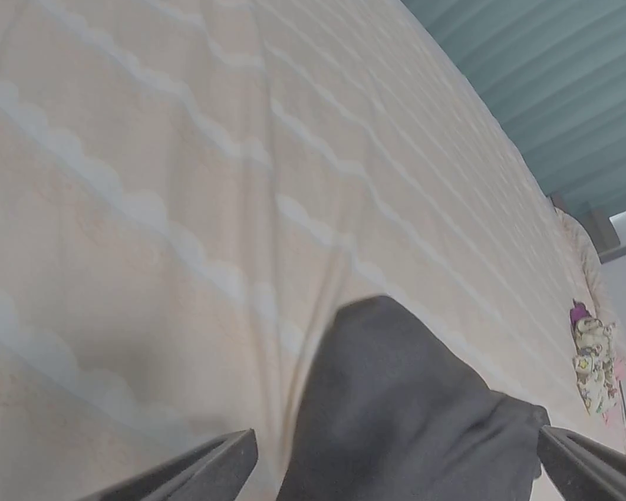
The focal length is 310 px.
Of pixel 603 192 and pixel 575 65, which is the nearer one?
pixel 575 65

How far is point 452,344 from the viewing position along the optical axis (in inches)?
9.59

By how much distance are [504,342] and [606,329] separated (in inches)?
20.80

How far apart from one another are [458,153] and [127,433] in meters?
0.557

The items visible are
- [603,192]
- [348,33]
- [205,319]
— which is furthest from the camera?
[603,192]

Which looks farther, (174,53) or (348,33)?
(348,33)

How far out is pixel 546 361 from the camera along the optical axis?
38.0 centimetres

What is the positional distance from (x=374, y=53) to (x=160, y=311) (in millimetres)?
484

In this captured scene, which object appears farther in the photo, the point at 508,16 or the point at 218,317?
the point at 508,16

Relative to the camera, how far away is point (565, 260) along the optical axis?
0.843 metres

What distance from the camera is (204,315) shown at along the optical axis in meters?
0.141

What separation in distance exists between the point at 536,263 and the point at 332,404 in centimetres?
63.2

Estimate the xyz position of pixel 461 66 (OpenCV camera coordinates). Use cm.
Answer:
(64.3, -89.1, 121.9)

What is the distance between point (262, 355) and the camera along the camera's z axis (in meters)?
0.147

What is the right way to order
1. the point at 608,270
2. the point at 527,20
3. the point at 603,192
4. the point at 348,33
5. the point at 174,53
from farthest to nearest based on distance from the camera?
the point at 603,192, the point at 608,270, the point at 527,20, the point at 348,33, the point at 174,53

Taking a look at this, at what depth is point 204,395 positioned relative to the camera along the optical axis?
0.125m

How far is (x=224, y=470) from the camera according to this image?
7.4 centimetres

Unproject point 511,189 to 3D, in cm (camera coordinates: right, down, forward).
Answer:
(49.9, -17.2, 67.4)

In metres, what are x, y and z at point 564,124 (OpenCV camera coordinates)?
(1.225, -0.701, 1.169)

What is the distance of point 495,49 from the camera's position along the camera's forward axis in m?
1.099

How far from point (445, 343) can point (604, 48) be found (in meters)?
1.644

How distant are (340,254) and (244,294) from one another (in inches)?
3.05

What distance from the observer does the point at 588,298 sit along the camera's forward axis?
837 mm
